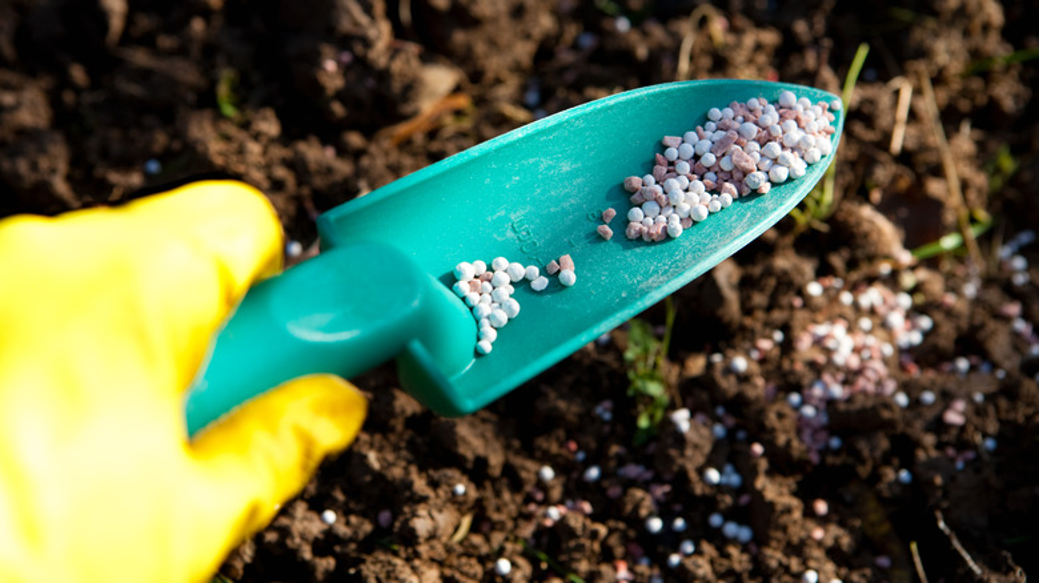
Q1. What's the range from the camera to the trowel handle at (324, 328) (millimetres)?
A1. approx. 308 millimetres

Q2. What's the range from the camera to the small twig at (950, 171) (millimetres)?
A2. approx. 443 millimetres

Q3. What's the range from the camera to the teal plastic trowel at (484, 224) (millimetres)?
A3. approx. 360 millimetres

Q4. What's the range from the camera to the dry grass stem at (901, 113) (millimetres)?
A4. approx. 447 millimetres

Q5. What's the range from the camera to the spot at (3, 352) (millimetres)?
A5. approx. 279 millimetres

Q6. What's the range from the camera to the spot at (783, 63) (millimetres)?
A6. approx. 459 millimetres

